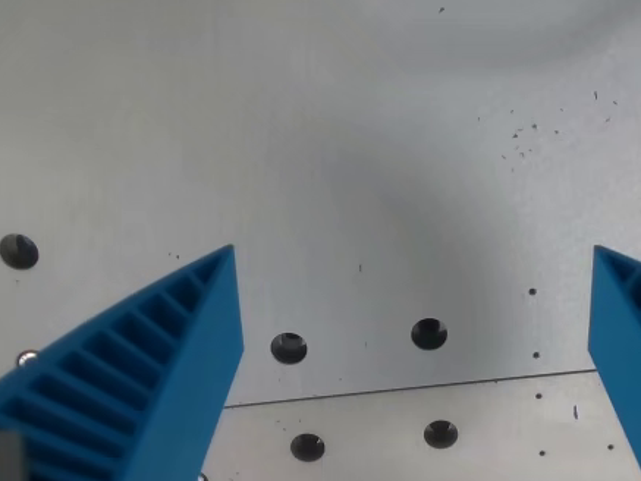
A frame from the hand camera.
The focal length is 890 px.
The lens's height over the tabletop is 38.8 centimetres.
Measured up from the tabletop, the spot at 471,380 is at 0.0 centimetres.
